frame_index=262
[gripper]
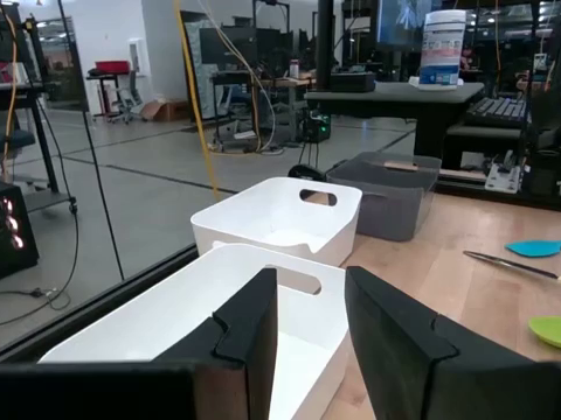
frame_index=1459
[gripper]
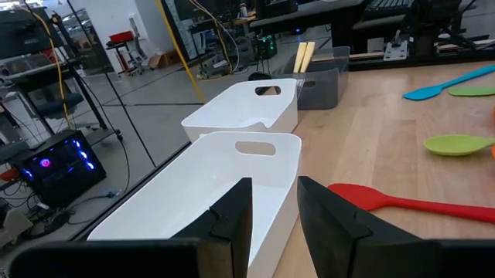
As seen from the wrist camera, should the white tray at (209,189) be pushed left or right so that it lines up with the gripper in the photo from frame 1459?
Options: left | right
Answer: right
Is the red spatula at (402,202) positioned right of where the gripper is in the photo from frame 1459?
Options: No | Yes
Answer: Yes
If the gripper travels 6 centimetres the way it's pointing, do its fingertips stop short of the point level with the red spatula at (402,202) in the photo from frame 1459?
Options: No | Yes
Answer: Yes
